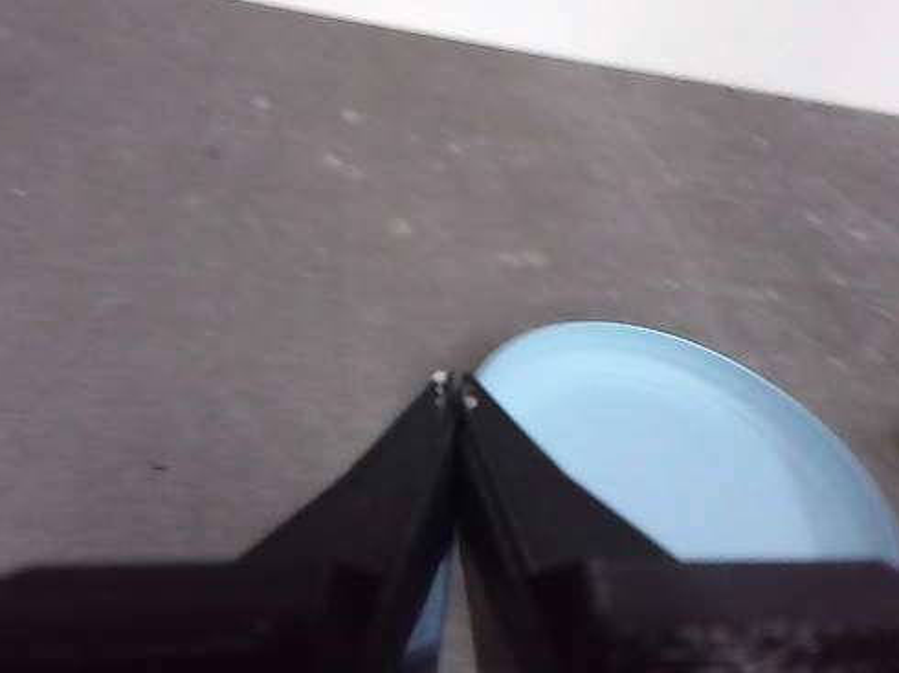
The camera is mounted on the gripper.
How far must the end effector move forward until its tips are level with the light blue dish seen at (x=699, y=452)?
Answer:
233 mm
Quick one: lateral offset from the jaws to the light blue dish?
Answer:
Right 121 mm
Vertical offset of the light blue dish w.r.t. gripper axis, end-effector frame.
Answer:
Down 173 mm
